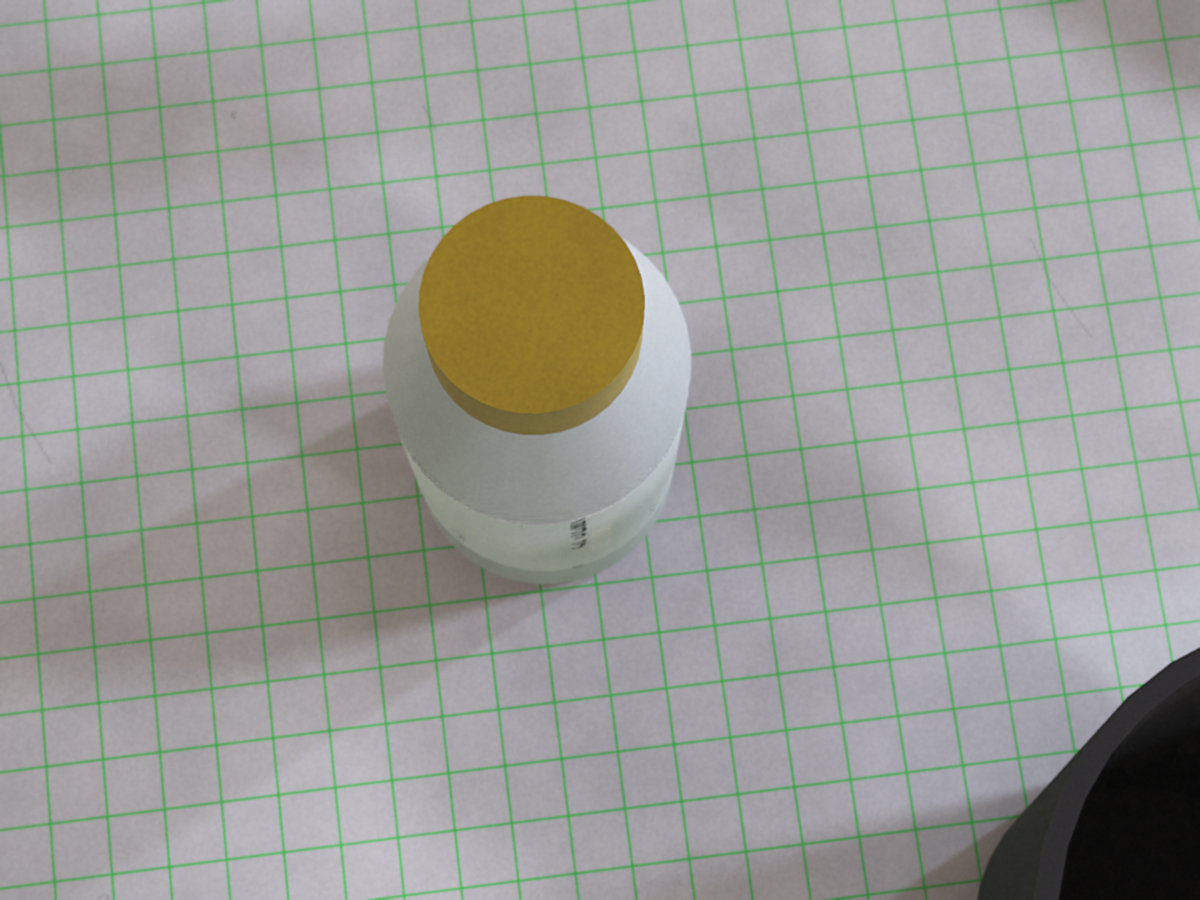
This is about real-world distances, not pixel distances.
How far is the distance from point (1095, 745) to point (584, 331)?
3.30 inches

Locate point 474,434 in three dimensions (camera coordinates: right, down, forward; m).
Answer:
(-0.017, -0.002, 0.301)

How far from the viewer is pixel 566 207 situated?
0.290 metres

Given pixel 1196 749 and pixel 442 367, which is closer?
pixel 442 367

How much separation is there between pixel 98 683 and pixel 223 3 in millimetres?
127

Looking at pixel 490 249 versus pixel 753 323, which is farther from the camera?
pixel 753 323

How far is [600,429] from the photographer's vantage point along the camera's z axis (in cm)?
30.1

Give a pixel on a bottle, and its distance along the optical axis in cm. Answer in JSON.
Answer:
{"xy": [539, 388], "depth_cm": 28.4}

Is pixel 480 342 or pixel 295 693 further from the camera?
pixel 295 693

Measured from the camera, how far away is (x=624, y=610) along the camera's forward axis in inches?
14.84

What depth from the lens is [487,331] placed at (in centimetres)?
28.6

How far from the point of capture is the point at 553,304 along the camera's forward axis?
0.287 metres

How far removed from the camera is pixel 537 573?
1.203 feet

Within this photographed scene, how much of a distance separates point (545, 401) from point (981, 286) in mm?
132

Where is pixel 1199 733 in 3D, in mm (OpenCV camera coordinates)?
(89, 42, 324)

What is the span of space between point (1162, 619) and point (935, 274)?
0.073m

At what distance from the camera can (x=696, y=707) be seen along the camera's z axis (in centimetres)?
37.3

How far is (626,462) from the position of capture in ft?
1.014
